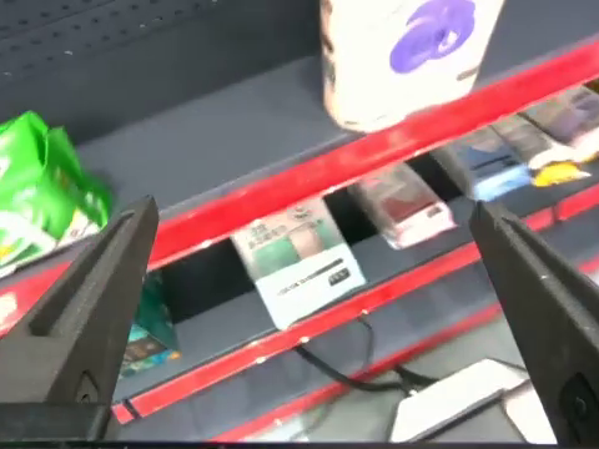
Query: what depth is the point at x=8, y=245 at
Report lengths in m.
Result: About 0.32m
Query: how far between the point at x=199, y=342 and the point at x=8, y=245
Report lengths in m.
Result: About 0.48m
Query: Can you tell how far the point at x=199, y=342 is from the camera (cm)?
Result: About 75cm
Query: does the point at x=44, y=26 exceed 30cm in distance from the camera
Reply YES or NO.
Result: YES
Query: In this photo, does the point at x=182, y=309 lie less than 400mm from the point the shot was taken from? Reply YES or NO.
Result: NO
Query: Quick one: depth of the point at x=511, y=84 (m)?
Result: About 0.41m
